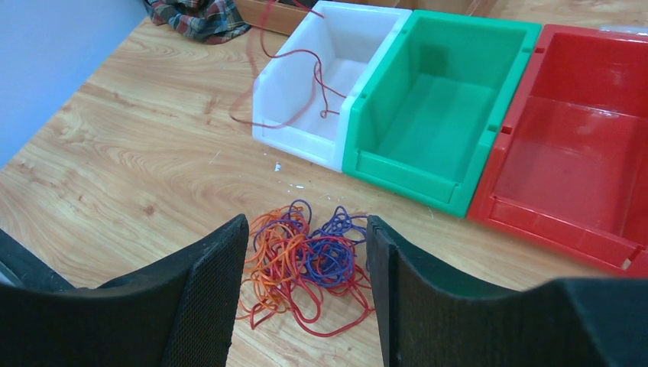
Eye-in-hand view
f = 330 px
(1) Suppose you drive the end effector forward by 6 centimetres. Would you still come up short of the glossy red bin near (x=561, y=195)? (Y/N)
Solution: Y
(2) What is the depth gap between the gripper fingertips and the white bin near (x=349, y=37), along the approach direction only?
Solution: 31.8 centimetres
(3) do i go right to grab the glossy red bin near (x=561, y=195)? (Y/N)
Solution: Y
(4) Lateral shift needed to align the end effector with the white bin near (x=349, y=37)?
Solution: right: 4.0 centimetres
